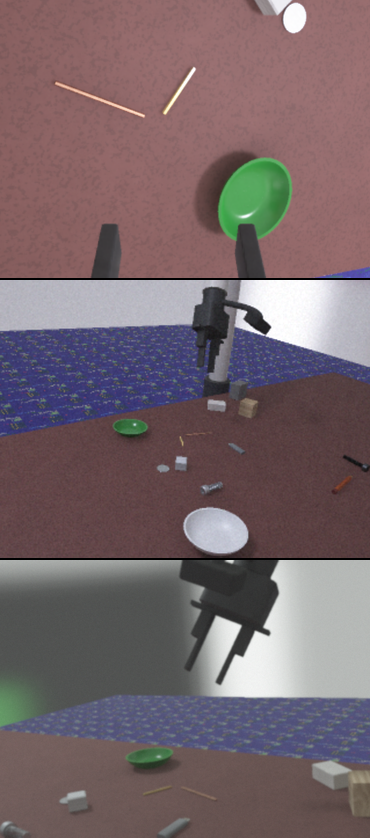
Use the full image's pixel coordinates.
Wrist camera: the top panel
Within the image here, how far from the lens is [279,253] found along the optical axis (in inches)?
16.04

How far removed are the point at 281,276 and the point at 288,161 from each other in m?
0.13

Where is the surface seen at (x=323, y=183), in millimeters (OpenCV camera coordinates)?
(146, 45, 408)

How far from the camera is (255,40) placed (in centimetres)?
31.7

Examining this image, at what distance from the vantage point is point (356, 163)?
424mm

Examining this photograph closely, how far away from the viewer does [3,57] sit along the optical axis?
0.23 metres

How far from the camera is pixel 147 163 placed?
30.5cm

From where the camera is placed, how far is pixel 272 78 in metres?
0.34

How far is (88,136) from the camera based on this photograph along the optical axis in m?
0.28

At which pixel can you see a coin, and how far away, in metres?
[293, 17], 0.327 metres

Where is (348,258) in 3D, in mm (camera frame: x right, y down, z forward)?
(193, 138, 465)

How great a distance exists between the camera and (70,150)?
272 millimetres

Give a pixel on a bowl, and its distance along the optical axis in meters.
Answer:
(255, 196), 0.364 meters
